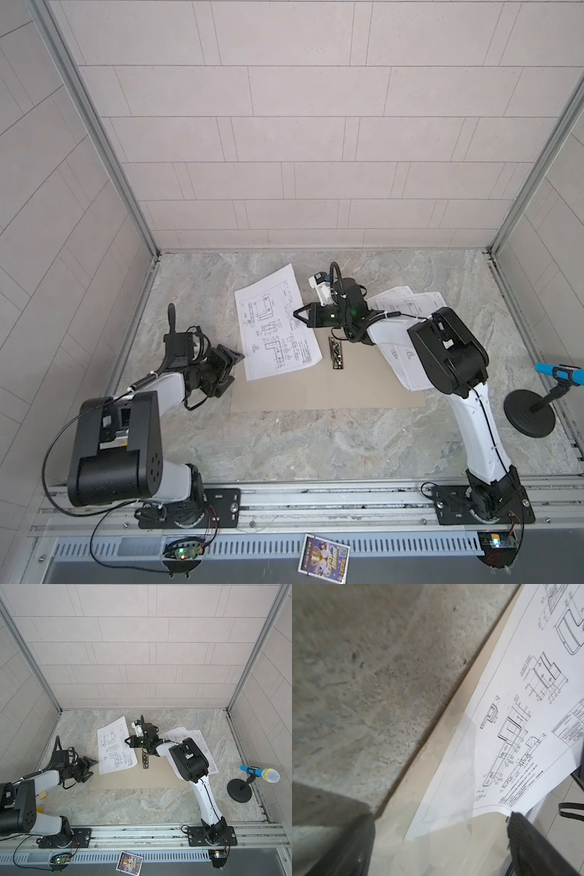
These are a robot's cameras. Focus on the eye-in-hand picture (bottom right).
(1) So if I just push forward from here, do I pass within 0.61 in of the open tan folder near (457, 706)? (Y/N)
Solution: N
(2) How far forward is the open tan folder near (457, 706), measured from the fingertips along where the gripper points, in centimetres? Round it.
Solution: About 4 cm
